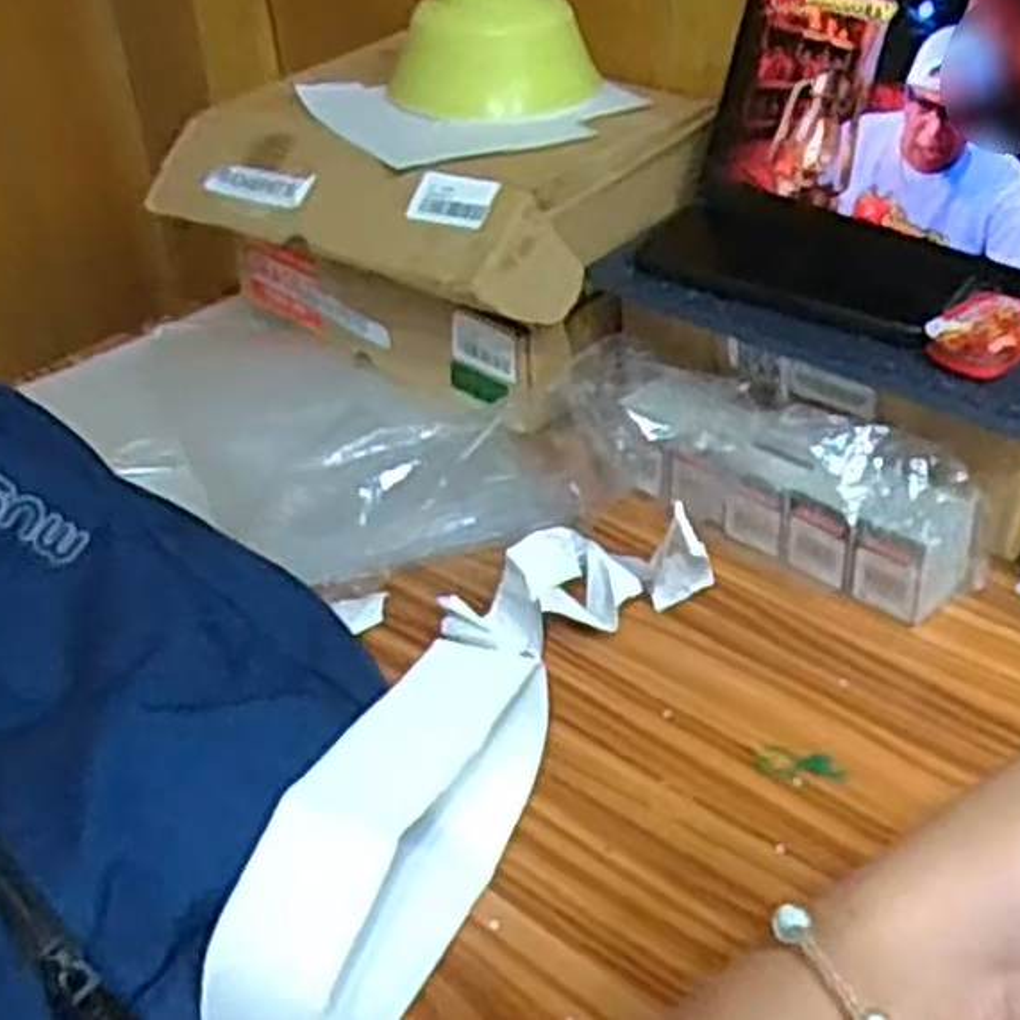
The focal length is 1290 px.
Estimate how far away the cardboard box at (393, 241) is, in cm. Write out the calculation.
Opposite edges: (202, 111), (620, 320)
True size ≈ 29.7 cm
Apparent size = √((620 - 202)² + (320 - 111)²) = 467 px
Distance from the camera = focal length × true size / apparent size = 1290 × 29.7 / 467 = 82.0 cm
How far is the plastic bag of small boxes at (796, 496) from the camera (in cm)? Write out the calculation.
Opposite edges: (571, 366), (980, 564)
True size ≈ 24.0 cm
Apparent size = √((980 - 571)² + (564 - 366)²) = 454 px
Distance from the camera = focal length × true size / apparent size = 1290 × 24.0 / 454 = 68.2 cm
